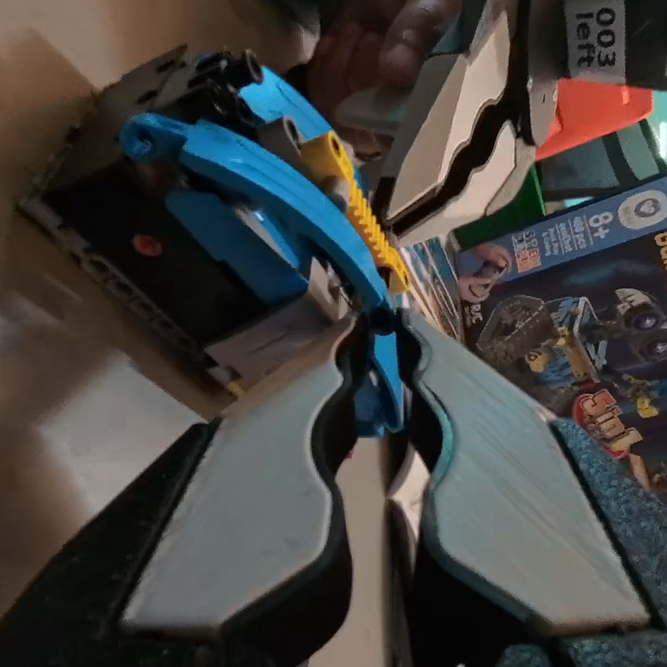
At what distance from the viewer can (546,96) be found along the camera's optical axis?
0.816 ft

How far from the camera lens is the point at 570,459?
0.081m

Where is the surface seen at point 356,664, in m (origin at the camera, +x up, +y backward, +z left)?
(-0.131, -0.201, -0.010)

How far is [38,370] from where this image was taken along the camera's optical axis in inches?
4.92

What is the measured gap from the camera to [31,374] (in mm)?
124

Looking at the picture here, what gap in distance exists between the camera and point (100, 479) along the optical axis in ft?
0.427

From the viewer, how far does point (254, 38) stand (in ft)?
0.889

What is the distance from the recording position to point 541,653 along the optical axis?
5.5 cm

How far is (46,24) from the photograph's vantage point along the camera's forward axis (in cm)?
15.7

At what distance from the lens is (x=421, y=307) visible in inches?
15.99
